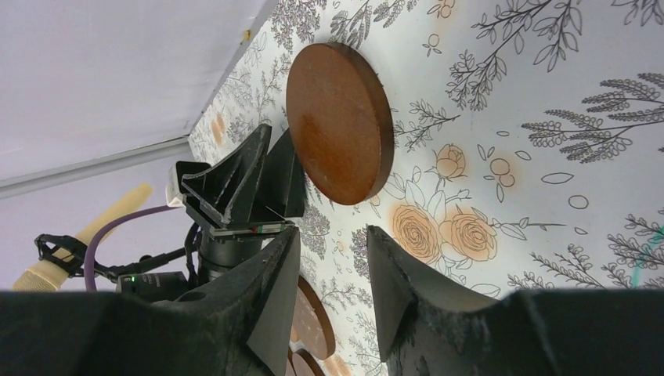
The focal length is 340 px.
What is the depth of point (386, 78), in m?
0.185
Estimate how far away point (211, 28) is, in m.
0.299
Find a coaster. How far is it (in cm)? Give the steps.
Pixel: (337, 106)
Edges: (320, 44), (361, 200)
Span in pixels = √((361 - 320)² + (200 - 44)²) = 161 px
Real span ≈ 10.1 cm
Depth = focal length × real span / span in pixels = 340 × 10.1 / 161 = 21.3 cm
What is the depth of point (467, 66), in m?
0.144
